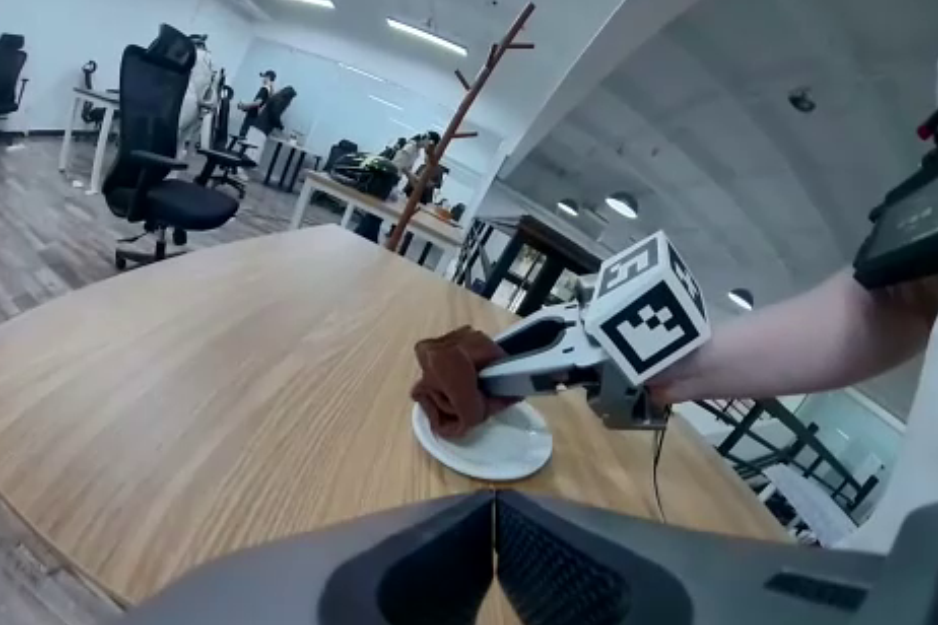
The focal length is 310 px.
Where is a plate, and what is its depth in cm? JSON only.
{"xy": [492, 449], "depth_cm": 28.2}
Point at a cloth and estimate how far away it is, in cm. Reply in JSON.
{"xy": [453, 382], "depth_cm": 25.8}
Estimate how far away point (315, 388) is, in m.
0.235
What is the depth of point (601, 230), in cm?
597.6
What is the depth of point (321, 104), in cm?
422.2
